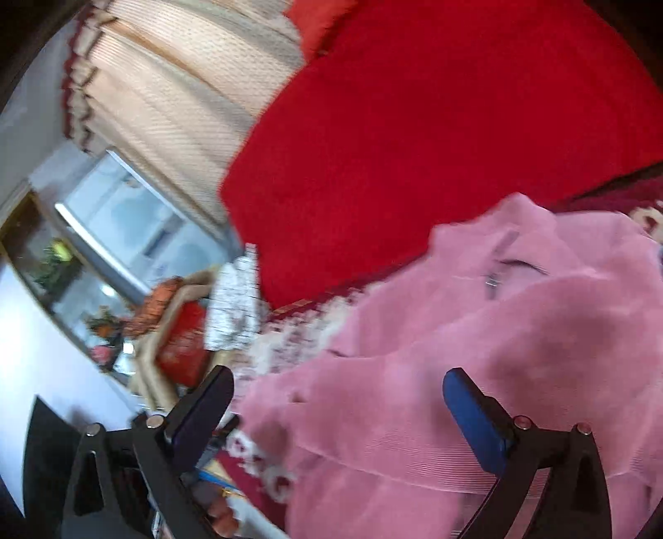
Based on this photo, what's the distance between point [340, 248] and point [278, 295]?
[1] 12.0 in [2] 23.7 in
1
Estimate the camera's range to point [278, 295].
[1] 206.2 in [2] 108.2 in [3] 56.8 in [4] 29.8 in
4
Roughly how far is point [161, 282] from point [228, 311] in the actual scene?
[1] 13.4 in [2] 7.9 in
1
